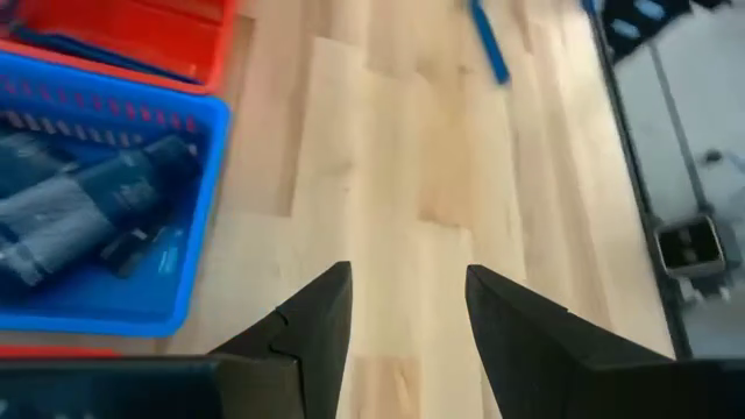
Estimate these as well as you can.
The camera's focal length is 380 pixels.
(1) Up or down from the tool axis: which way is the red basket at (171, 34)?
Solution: Move the gripper up.
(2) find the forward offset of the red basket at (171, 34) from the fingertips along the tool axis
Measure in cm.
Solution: About 18 centimetres along the axis.
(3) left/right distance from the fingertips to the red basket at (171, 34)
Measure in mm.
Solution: Around 148 millimetres to the left.
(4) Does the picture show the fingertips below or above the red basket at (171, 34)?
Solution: In the picture, the fingertips are below the red basket at (171, 34).
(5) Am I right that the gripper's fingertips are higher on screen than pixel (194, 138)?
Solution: No.
